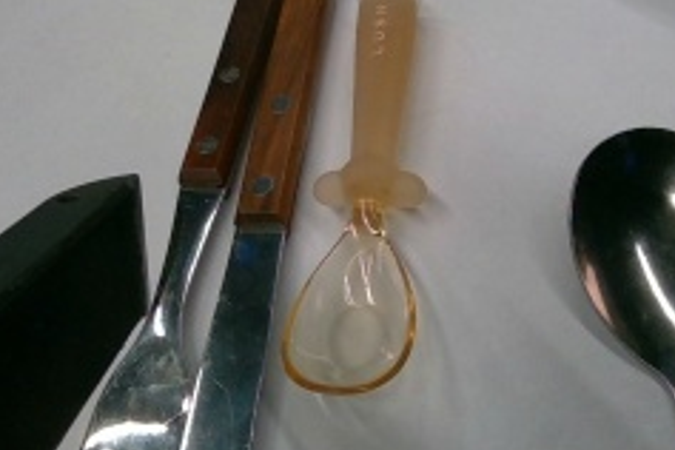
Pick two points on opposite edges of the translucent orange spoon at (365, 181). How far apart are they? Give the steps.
True size ≈ 2.5 cm
Opposite edges: (326, 173), (427, 194)
Size in the image = √((427 − 326)² + (194 − 173)²) = 103 px
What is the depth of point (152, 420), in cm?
12.2
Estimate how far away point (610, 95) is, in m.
0.165
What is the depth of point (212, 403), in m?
0.123
